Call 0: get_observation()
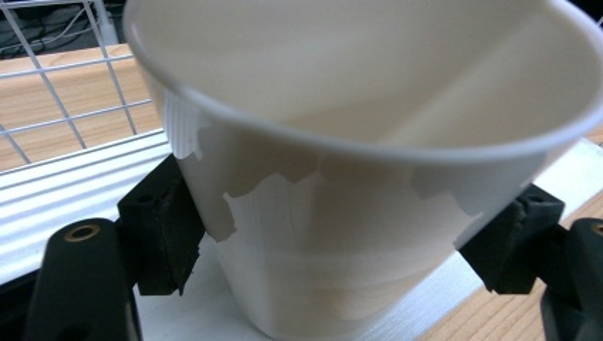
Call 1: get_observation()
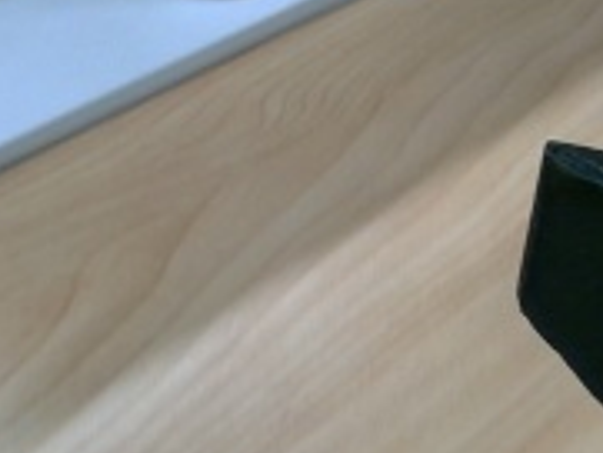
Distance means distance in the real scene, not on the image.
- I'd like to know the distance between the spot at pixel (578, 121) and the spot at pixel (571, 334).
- That's roughly 22.4 cm.
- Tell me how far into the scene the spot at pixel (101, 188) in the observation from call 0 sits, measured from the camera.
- About 14.5 cm from the camera.
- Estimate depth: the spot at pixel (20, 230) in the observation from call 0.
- The camera is 12.7 cm from the spot at pixel (20, 230) in the observation from call 0.
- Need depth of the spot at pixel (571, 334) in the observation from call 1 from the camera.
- Its depth is about 9.9 cm.
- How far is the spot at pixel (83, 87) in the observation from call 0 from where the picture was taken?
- I'd say 21.4 cm.
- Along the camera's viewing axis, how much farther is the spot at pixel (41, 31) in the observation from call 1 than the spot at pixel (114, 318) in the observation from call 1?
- The spot at pixel (41, 31) in the observation from call 1 sits 5.0 cm further back.
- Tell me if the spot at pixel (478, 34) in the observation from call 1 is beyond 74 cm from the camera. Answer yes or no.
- No.
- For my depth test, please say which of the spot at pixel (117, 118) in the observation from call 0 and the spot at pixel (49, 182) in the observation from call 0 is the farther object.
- The spot at pixel (117, 118) in the observation from call 0, by depth.
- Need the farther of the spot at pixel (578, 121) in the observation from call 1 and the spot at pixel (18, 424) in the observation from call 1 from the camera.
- Probably the spot at pixel (578, 121) in the observation from call 1.
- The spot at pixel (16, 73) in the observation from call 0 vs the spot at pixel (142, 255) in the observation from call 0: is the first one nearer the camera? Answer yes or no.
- No.
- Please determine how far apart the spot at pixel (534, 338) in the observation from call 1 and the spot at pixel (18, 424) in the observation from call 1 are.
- ~15.8 cm
